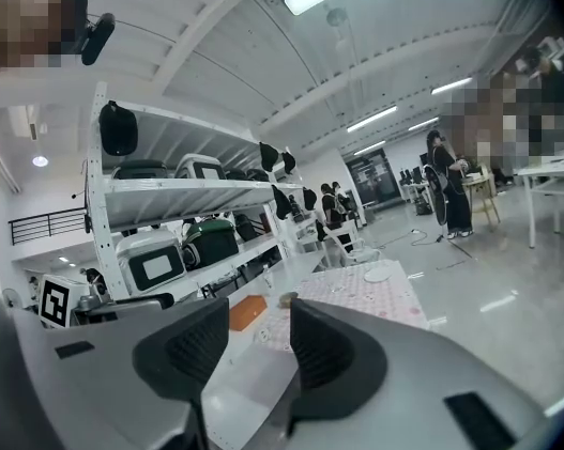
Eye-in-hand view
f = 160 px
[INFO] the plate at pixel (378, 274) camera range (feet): 2.8
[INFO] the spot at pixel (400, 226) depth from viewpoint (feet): 11.8
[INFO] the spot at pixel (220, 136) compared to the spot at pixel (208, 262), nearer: spot at pixel (208, 262)
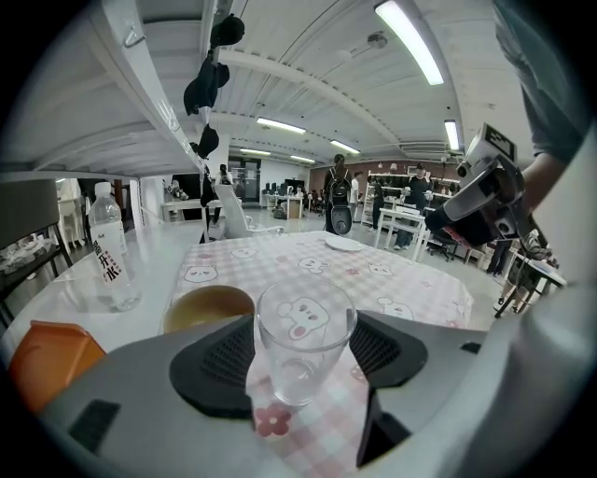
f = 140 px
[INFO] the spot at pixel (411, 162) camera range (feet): 10.9
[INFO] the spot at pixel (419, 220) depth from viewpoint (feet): 5.3
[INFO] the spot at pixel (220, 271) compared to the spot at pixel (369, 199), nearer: spot at pixel (220, 271)
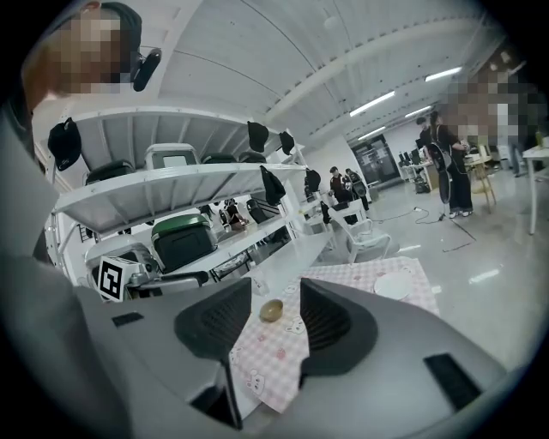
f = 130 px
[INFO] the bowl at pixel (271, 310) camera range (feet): 1.8
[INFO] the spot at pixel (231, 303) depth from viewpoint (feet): 0.3
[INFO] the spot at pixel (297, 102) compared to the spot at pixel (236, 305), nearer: spot at pixel (236, 305)
